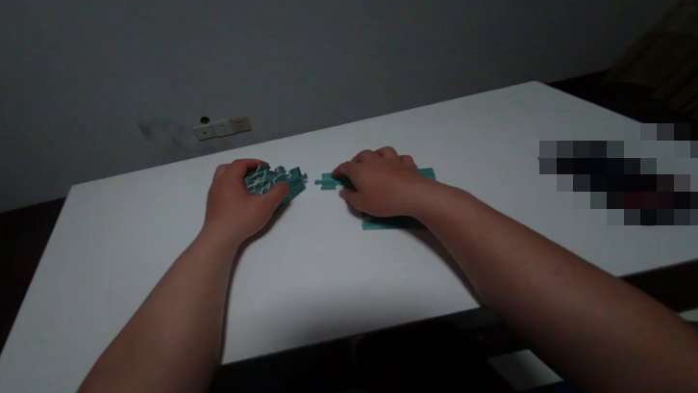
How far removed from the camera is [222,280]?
0.931ft

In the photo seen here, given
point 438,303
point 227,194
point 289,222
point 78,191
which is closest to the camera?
point 438,303

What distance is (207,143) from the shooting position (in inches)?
48.43

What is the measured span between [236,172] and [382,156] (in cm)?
18.3

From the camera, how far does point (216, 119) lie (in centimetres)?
120.0

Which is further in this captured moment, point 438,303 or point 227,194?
point 227,194

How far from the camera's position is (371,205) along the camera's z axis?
1.149ft

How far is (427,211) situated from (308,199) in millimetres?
170

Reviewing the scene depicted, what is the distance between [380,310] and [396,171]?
0.628 feet

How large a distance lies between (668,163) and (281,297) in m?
0.457

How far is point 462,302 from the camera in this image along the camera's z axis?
30.2cm

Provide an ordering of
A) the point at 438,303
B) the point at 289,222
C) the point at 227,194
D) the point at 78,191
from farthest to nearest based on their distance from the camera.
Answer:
the point at 78,191 → the point at 289,222 → the point at 227,194 → the point at 438,303

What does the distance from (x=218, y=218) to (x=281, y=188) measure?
0.318 ft

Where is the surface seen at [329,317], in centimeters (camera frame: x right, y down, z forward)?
(-1.9, 16.0, 28.1)

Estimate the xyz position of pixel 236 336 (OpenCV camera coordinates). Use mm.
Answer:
(-112, 185, 261)

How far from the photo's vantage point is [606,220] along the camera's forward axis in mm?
413

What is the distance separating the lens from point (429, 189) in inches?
12.47

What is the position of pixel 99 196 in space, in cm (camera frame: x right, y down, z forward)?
(-42.8, -0.5, 44.2)

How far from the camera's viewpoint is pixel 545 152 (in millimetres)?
462

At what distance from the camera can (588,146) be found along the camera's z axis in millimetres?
435

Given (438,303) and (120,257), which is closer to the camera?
(438,303)

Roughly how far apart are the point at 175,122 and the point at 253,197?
1.061m
